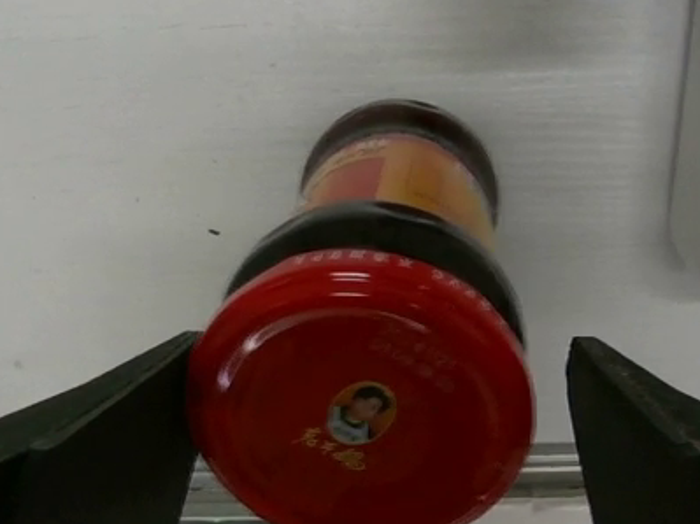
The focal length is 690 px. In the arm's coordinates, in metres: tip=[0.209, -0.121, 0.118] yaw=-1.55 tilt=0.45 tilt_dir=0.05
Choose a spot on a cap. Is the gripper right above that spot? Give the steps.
Cap: pixel (360, 393)
Spot straight below the gripper: (386, 350)
Error right in the picture ≈ -0.003 m
Error up in the picture ≈ 0.008 m, ignoring height (the point only appears below the landing spot because of the viewpoint)
Picture right, in the arm's axes = (cos(yaw), sin(yaw)) = (cos(-1.55), sin(-1.55)) = (0.021, -1.000)
Picture up, in the arm's axes = (-sin(yaw), cos(yaw)) = (1.000, 0.021)
Move = error right · picture right + error up · picture up = -0.003 · (0.021, -1.000) + 0.008 · (1.000, 0.021) = (0.008, 0.003) m
Target = tip + move = (0.209, -0.121) + (0.008, 0.003) = (0.217, -0.118) m
Length of the move = √(0.008² + 0.003²) = 0.009 m
Lined up (within 0.02 m)? 0.009 < 0.02, so yes
